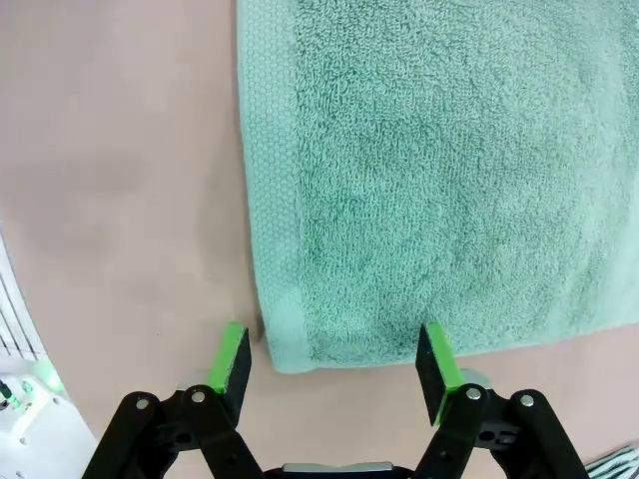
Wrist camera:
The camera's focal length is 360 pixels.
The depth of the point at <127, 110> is 0.114 meters.
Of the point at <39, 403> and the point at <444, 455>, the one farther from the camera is the point at <39, 403>.
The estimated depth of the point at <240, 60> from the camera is 0.110 meters.
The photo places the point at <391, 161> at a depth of 0.126 meters.
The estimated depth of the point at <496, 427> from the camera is 0.089 meters.
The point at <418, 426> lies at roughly 0.185 meters from the camera.
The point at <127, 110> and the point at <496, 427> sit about 0.163 meters from each other.
